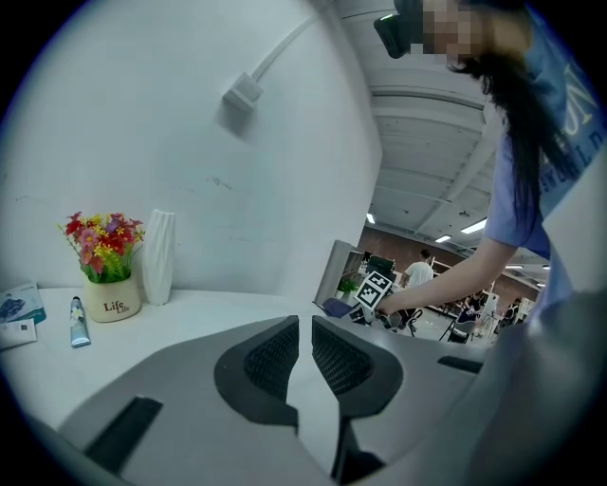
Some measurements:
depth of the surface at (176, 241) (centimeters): 29.6
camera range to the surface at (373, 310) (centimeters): 34.2
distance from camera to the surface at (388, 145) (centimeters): 160.4
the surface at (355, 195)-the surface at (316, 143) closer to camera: surface at (316, 143)
